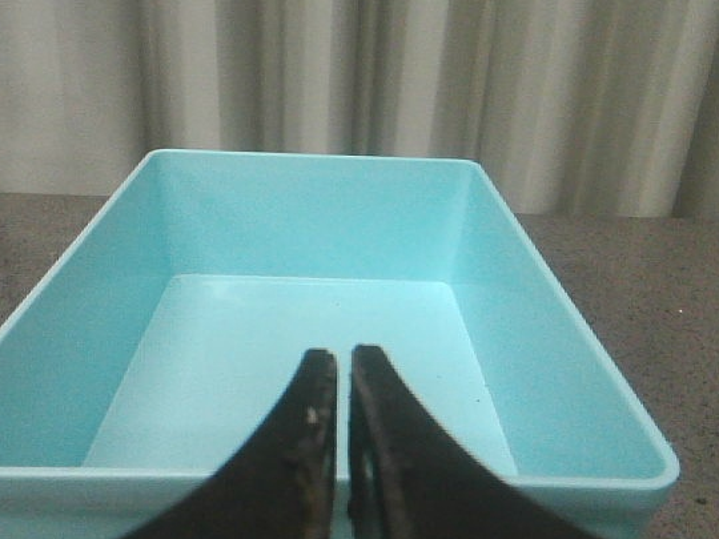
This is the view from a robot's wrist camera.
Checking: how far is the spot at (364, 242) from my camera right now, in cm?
~48.5 cm
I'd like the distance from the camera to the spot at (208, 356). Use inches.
~15.8 in
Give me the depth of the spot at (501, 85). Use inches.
~24.6 in
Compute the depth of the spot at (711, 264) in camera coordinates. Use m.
~0.585 m
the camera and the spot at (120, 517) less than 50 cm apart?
yes
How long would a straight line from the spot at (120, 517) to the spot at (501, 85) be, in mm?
~533 mm
